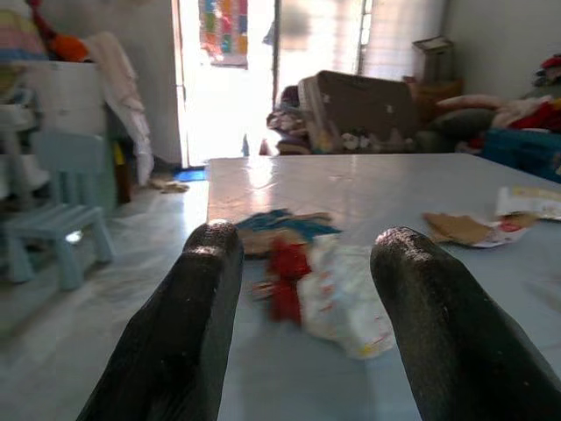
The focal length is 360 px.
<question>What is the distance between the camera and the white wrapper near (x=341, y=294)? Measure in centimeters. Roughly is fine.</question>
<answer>29 cm</answer>
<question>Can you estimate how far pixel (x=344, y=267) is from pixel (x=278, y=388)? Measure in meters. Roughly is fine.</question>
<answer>0.11 m</answer>
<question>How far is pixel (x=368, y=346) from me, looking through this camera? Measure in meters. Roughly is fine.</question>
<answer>0.26 m</answer>
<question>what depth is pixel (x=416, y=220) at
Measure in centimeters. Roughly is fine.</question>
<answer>52 cm</answer>
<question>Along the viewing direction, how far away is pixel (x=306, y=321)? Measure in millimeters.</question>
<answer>269 mm</answer>
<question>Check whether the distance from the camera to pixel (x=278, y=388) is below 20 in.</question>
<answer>Yep</answer>
